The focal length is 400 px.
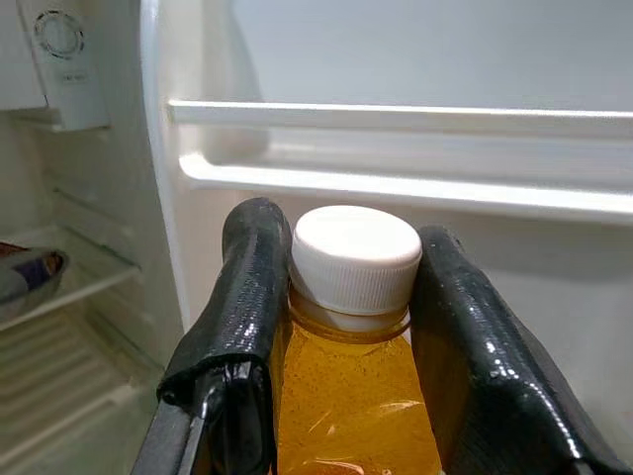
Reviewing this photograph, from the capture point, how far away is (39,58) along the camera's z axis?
0.368 metres

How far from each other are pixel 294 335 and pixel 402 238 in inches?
1.21

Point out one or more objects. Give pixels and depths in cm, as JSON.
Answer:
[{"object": "white cap", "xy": [356, 255], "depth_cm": 7.5}]

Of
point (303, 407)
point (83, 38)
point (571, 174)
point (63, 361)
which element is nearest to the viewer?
point (303, 407)

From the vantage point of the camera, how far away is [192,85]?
0.272 metres

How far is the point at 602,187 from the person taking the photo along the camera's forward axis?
196 mm

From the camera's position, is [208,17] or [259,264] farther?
[208,17]

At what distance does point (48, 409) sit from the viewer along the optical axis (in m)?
0.509

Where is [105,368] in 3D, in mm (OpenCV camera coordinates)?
(-297, 195, 572)

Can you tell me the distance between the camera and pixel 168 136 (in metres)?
0.264

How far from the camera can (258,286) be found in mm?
66

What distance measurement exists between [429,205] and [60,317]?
0.699 meters

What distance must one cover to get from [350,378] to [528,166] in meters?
0.168

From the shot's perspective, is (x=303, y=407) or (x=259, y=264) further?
(x=303, y=407)

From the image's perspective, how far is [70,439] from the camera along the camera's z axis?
0.484 meters

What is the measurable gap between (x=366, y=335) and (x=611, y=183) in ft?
0.593

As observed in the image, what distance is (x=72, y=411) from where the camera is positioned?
50.6cm

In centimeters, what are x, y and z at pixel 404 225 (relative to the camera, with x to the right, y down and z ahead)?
(2.1, -0.2, 9.1)
